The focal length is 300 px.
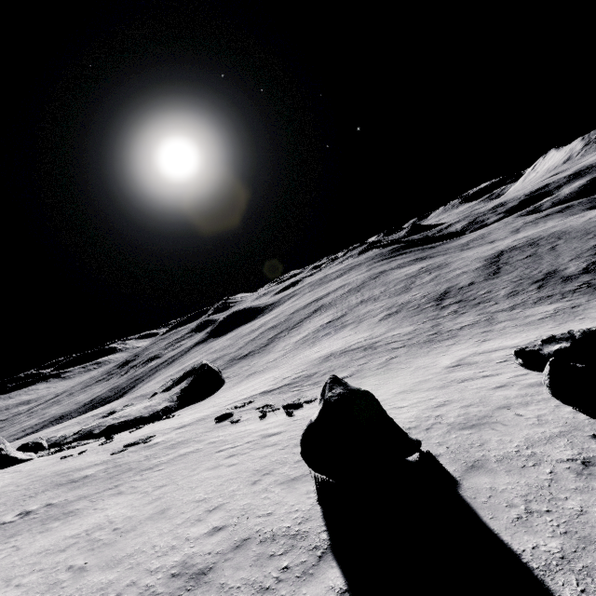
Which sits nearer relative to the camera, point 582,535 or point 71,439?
point 582,535

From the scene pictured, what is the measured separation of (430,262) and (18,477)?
3286 inches

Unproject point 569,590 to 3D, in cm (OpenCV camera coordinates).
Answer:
(378, 408, 415)

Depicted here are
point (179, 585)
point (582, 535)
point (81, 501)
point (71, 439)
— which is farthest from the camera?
point (71, 439)

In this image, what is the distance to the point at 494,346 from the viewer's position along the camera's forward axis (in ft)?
64.4

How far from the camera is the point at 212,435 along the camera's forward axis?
1691 centimetres

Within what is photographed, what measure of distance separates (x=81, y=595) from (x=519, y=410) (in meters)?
12.9

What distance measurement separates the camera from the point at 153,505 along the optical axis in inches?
394

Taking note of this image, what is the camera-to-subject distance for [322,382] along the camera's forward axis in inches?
936

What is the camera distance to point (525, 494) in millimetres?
5957

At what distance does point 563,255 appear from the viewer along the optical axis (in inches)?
1465

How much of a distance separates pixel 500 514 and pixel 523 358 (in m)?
10.8

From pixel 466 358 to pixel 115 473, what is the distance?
20621 mm

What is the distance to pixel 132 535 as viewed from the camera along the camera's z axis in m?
8.61

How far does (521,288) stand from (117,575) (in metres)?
39.7

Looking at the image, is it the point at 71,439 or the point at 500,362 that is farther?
the point at 71,439

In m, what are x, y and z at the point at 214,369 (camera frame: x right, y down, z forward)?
(-14.82, 12.67, 53.00)

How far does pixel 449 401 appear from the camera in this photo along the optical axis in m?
12.2

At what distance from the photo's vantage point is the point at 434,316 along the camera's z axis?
34812 mm

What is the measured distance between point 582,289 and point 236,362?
59399 millimetres

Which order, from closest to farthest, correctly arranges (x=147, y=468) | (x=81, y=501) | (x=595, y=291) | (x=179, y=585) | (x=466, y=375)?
(x=179, y=585)
(x=81, y=501)
(x=147, y=468)
(x=466, y=375)
(x=595, y=291)

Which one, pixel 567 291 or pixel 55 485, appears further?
pixel 567 291

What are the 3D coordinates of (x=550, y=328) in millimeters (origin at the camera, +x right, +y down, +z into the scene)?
(17486, 2093, 20609)
